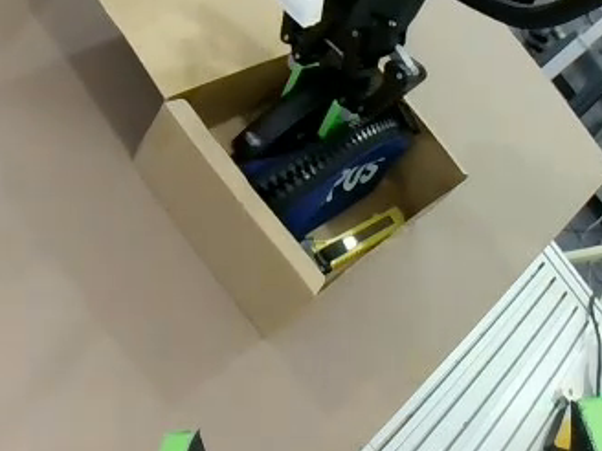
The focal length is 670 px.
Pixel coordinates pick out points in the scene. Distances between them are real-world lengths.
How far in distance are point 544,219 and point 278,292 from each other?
44.9 cm

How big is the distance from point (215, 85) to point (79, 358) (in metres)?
0.23

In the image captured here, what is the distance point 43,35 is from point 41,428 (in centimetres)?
34.0

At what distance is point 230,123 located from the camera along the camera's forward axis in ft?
2.04

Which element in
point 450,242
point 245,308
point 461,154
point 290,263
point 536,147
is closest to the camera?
point 290,263

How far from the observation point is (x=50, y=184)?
19.48 inches

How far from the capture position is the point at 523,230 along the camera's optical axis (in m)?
0.77

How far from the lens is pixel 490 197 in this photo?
76.8 cm

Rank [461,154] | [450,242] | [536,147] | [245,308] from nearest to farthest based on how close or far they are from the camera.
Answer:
[245,308] → [450,242] → [461,154] → [536,147]

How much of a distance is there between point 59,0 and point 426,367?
486mm

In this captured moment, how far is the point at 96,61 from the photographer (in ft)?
1.88

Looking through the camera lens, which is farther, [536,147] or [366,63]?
[536,147]

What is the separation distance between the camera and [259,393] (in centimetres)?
50.2

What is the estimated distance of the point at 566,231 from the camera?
7.693 feet

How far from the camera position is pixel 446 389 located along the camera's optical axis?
0.76m

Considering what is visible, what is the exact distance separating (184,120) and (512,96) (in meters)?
0.59

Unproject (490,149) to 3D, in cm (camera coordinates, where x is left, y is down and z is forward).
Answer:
(-23.9, -9.7, 81.6)

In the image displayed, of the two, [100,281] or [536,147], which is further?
[536,147]

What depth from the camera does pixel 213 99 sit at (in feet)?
1.82

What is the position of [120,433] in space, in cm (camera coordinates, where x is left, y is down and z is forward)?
(12.6, 14.1, 43.2)

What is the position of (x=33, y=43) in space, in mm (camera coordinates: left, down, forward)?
(239, -160, 546)

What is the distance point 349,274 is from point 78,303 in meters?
0.25

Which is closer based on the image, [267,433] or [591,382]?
[267,433]
